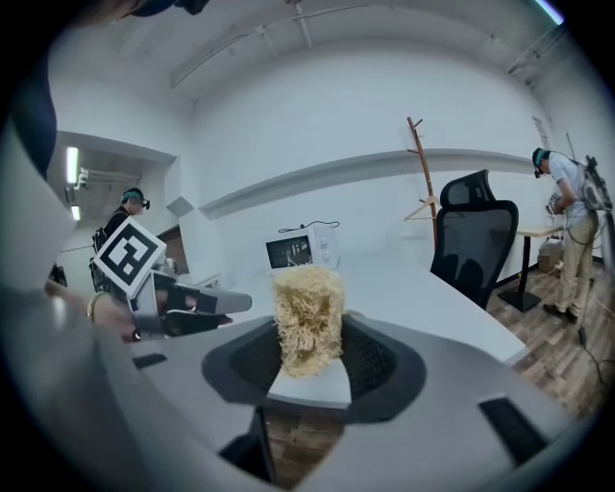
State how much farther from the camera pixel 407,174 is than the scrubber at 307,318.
95.6 cm
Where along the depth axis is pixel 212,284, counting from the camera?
131.5 cm
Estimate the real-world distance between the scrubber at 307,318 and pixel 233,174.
153.5 cm
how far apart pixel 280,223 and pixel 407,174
123.7 cm
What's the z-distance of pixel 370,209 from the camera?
116.2 cm
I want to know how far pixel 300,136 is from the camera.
106.5 cm
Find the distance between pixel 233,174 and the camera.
122.5 cm
